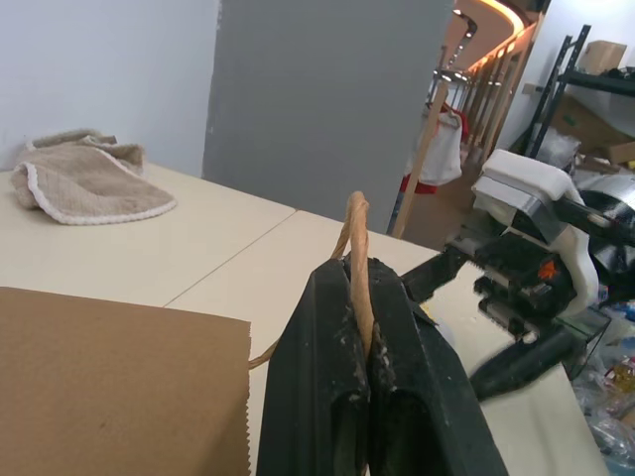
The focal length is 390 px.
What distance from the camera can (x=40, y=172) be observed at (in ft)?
1.52

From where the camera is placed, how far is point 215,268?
43.5 centimetres

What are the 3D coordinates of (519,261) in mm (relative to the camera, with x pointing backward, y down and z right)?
(-216, 13, 112)

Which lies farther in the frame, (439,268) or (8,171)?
(8,171)

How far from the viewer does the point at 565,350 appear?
195mm

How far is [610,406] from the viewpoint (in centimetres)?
107.9

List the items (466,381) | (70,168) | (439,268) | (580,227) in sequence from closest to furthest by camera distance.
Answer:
(466,381)
(580,227)
(439,268)
(70,168)

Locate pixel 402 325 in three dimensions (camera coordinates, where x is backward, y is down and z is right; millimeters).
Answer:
(-64, 14, 14)

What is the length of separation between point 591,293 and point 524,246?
0.04 meters

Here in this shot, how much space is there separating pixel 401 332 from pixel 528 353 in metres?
0.17

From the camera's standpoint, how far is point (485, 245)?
0.774 ft

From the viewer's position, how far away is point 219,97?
2.962 ft

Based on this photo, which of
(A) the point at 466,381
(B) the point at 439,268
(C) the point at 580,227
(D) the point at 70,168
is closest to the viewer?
(A) the point at 466,381

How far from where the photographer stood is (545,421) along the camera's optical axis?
1.033ft

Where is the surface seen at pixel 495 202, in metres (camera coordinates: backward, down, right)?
(-0.196, -0.018, 0.090)

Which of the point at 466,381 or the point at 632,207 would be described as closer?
the point at 466,381

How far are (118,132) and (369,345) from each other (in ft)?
2.49

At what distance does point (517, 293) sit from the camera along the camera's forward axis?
8.58 inches

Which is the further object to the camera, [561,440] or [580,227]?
[561,440]

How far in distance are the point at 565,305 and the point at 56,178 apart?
537 mm

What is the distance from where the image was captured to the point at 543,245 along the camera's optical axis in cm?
21.2

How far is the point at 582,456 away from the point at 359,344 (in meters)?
0.34

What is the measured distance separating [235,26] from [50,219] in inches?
23.77
